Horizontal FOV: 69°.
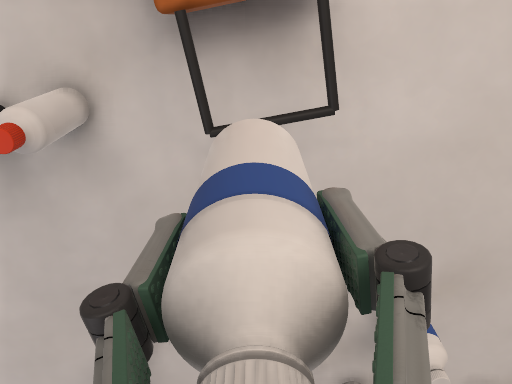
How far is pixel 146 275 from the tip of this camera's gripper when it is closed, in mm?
50

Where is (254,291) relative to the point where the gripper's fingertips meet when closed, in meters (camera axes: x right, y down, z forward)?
(0.000, 0.006, -0.064)

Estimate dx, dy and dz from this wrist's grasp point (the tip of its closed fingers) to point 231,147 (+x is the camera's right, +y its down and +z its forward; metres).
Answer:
(-0.011, -0.039, 0.015)

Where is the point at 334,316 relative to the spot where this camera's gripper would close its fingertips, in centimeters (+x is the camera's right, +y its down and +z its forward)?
(2.1, 1.5, -5.5)

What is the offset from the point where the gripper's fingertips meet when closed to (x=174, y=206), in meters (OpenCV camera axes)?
(-0.128, 0.004, 0.432)

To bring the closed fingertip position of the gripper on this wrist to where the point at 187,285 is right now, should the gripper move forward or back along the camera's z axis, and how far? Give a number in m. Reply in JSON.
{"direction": "back", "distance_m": 0.058}

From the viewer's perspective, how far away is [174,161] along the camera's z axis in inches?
21.93

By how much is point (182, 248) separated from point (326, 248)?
1.67 inches

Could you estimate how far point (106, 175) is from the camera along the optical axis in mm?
566

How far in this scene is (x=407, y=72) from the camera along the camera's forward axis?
50.3cm

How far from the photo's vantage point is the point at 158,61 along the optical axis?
497mm

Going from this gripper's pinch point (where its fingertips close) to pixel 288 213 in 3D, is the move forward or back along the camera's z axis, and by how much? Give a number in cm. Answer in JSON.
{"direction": "back", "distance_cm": 4.3}

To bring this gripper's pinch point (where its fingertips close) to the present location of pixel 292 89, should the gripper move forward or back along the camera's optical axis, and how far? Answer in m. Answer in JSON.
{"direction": "forward", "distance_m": 0.355}

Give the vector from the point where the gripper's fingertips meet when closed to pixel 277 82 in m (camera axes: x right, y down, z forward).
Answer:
(0.029, -0.167, 0.351)

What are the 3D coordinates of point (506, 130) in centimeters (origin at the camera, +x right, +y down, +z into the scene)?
(35.8, -8.8, 53.7)

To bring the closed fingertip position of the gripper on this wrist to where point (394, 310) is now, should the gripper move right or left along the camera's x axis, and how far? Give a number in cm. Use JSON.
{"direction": "right", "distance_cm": 3.4}

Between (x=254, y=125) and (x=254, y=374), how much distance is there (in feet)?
0.467

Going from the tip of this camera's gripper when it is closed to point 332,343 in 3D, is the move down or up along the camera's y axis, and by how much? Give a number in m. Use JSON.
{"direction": "down", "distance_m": 0.024}

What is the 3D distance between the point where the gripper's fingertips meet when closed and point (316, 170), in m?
0.419

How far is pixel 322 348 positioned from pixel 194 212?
59 millimetres
